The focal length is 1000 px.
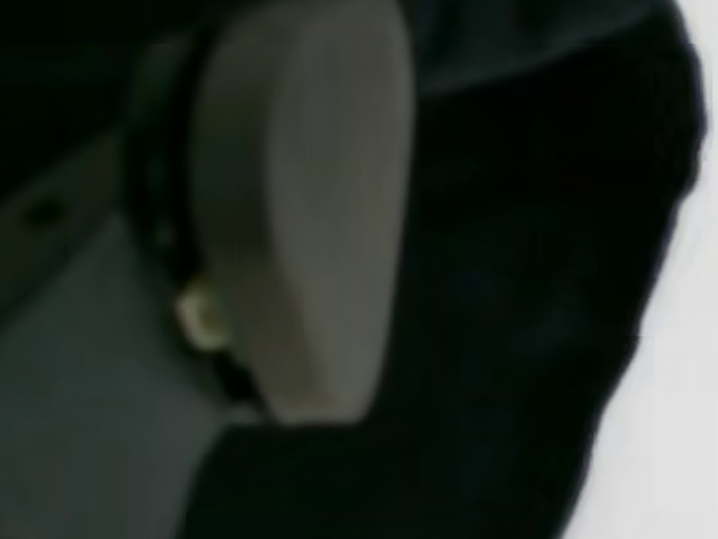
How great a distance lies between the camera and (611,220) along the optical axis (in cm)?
19.5

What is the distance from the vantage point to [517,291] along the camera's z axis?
198 millimetres

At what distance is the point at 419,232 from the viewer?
0.667 feet

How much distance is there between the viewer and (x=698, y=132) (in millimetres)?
193

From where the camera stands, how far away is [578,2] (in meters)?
0.195

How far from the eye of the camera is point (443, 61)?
0.653ft

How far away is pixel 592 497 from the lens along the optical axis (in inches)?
7.52

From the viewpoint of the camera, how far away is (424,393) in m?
0.200

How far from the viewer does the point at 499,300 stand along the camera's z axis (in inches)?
7.80
